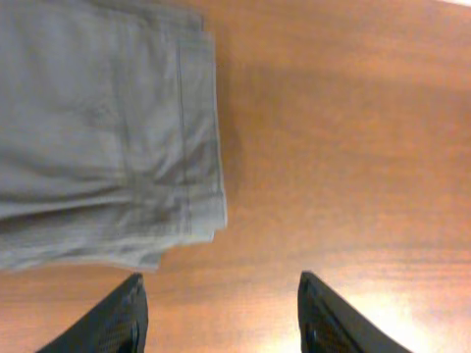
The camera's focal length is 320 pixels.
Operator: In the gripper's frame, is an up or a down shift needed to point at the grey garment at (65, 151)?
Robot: Down.
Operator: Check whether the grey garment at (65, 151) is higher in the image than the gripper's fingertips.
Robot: Yes.
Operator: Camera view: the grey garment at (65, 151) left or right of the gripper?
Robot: Left.
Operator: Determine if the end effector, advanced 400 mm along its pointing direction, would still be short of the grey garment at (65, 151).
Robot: No.
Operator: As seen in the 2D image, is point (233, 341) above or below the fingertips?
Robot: Below.
